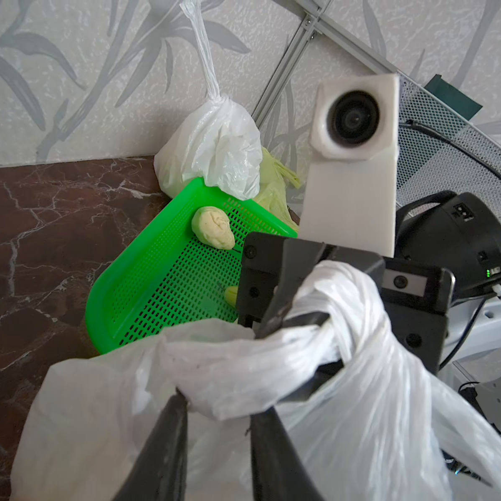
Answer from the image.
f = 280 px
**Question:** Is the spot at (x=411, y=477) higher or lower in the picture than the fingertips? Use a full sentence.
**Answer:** The spot at (x=411, y=477) is lower in the picture.

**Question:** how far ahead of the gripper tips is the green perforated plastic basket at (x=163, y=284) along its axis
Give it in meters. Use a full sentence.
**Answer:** Along the tool axis, the green perforated plastic basket at (x=163, y=284) sits beyond the tool tip by 0.311 meters.

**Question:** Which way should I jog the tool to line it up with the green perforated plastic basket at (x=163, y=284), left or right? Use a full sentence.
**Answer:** Relative to the gripper, the green perforated plastic basket at (x=163, y=284) is on the left.

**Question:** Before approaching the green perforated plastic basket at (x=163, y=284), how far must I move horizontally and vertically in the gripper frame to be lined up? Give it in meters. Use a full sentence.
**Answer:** The sideways and vertical offset from the gripper's axis to the green perforated plastic basket at (x=163, y=284) is 0.087 meters left and 0.160 meters down.

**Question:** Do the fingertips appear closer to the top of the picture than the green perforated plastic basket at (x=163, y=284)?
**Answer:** No.

